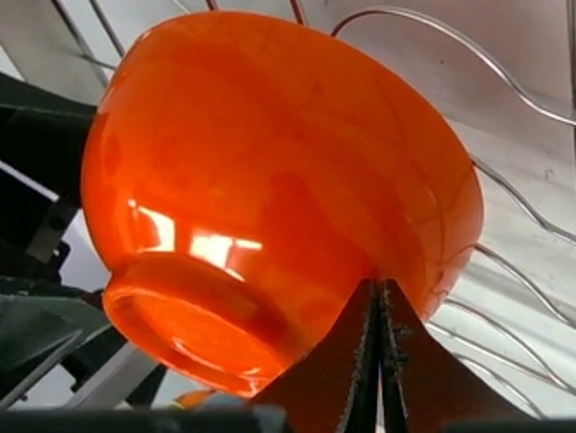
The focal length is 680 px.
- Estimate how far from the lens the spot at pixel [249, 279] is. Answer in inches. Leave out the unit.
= 5.9
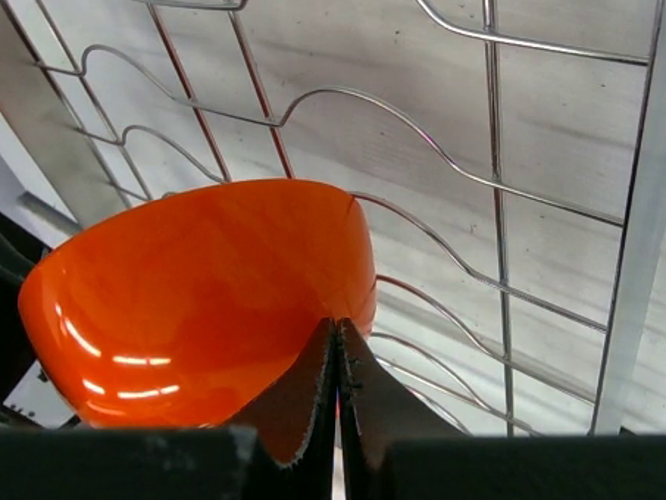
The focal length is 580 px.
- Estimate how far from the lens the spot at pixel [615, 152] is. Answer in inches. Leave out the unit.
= 6.6
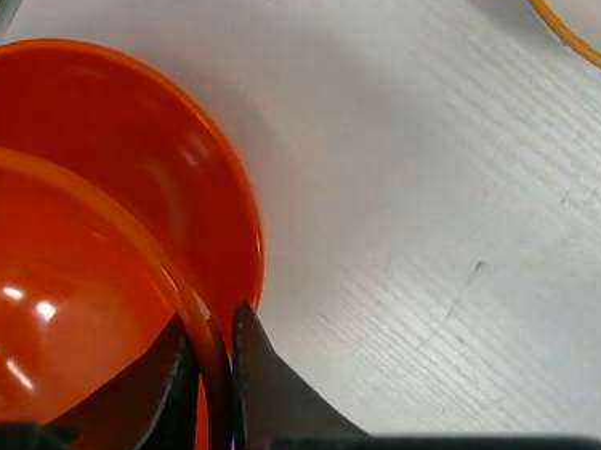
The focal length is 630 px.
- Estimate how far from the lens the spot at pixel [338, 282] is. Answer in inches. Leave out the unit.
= 8.7
